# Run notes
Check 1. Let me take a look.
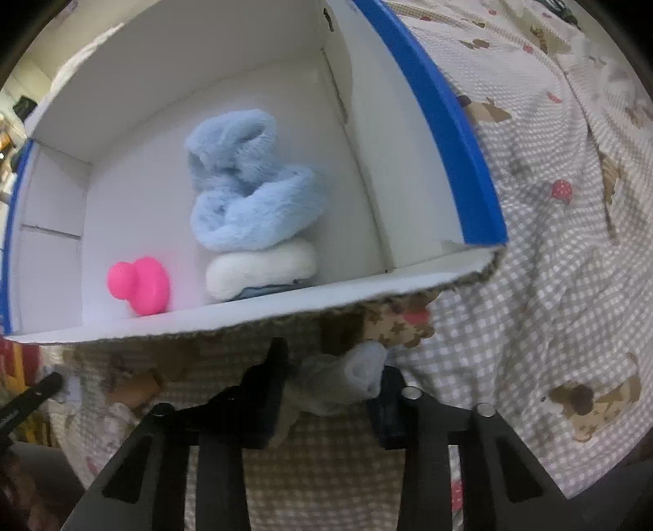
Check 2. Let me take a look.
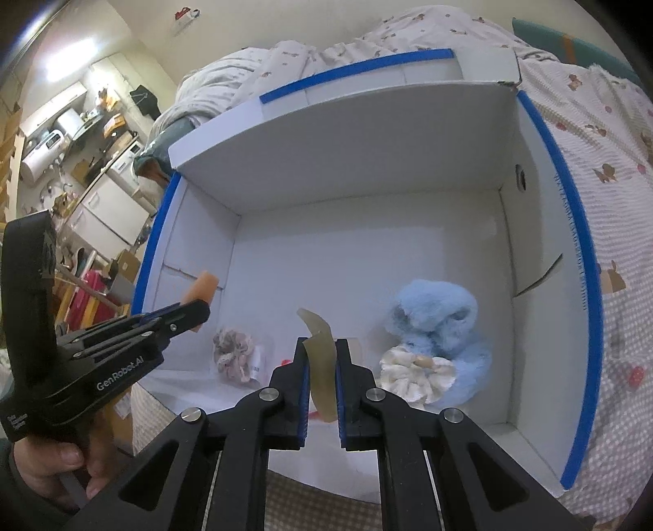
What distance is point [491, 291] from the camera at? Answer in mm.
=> 176
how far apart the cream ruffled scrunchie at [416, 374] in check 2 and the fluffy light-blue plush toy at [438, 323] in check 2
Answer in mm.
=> 38
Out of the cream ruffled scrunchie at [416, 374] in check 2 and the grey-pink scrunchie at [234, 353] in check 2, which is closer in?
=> cream ruffled scrunchie
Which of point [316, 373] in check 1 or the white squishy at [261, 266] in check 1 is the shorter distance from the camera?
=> point [316, 373] in check 1
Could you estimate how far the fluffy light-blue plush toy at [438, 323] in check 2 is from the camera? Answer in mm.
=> 151
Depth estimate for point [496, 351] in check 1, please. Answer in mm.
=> 98
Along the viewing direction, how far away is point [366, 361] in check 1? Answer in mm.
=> 87
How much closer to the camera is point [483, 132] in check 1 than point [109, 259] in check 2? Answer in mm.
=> 1583
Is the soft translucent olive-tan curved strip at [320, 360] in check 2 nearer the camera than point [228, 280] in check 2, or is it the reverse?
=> soft translucent olive-tan curved strip at [320, 360] in check 2
